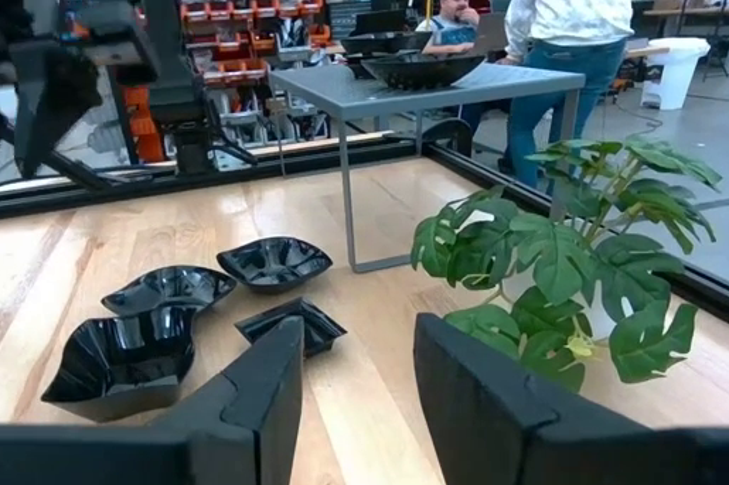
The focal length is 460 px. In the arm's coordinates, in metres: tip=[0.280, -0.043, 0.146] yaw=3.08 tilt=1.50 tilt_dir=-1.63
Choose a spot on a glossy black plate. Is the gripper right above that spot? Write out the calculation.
Glossy black plate: pixel (128, 352)
Spot straight below the gripper: below the picture
Error right in the picture: about -0.157 m
Error up in the picture: about 0.182 m
Picture right, in the arm's axes = (cos(yaw), sin(yaw)) = (cos(3.08), sin(3.08)) = (-0.998, 0.062)
Picture up, in the arm's axes = (-sin(yaw), cos(yaw)) = (-0.062, -0.998)
Move = error right * picture right + error up * picture up = -0.157 * (-0.998, 0.062) + 0.182 * (-0.062, -0.998) = (0.145, -0.191) m
New position = tip + move = (0.280, -0.043) + (0.145, -0.191) = (0.425, -0.234) m
Distance to move = sqrt(0.145^2 + (-0.191)^2) = 0.240 m
Lined up (within 0.02 m)? 0.240 >= 0.02, so no
